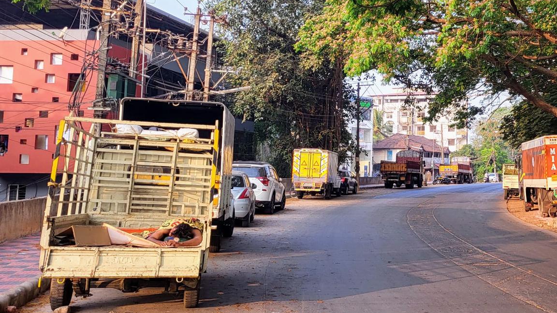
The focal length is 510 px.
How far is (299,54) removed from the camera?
31.4 metres

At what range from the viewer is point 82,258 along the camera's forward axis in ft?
19.4

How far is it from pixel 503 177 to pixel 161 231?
29.7 m

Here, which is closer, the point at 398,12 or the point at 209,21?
the point at 398,12

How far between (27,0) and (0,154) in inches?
1073

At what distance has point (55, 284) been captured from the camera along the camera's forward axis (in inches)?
243

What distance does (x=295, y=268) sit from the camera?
9.37 m

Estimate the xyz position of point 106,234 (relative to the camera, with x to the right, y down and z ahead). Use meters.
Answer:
(-2.29, 1.04, 6.81)

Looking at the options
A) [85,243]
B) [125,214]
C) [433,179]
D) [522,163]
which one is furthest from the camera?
[433,179]

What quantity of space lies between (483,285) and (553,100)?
56.4 feet

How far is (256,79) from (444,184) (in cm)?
4229

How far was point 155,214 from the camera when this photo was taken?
824cm

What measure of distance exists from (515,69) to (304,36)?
654 centimetres

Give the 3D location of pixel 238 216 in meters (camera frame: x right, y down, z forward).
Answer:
(-1.17, 1.76, 15.06)

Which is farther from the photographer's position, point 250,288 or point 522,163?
point 522,163

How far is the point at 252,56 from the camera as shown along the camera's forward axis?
30226 millimetres

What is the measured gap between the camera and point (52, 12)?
3586cm

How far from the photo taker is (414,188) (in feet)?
161

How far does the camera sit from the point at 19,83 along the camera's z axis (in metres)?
32.6

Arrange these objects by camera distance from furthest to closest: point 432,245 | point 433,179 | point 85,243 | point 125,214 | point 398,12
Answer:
1. point 433,179
2. point 432,245
3. point 398,12
4. point 125,214
5. point 85,243

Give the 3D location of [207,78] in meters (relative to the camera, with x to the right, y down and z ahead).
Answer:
(-3.55, -3.89, 25.74)

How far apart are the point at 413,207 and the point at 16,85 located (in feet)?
83.6

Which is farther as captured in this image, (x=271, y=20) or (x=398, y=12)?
(x=271, y=20)
